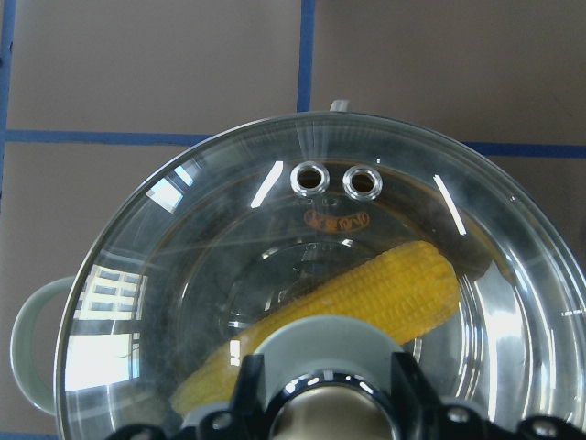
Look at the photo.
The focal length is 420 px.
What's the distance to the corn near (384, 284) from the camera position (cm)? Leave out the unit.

23

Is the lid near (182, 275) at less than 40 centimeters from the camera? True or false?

True

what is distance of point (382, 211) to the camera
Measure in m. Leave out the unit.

0.26

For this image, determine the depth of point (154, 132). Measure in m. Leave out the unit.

0.33

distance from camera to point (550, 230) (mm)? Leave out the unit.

198

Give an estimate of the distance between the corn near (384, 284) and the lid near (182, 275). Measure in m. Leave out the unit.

0.12

